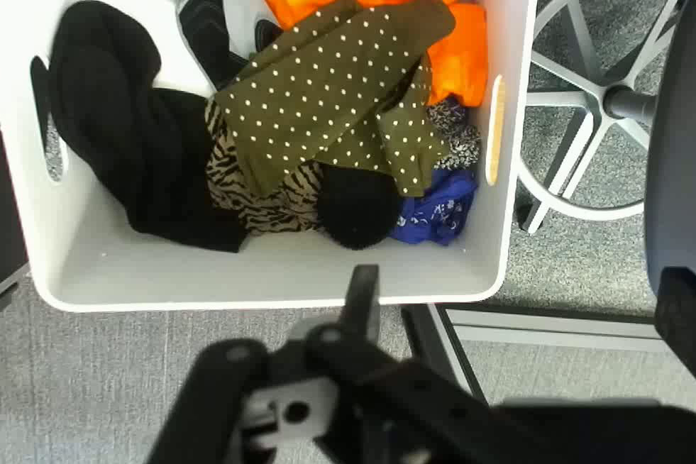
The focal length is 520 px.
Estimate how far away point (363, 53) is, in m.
0.44
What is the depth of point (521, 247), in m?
1.38
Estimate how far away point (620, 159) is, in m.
1.34
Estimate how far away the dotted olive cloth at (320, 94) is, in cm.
43.9
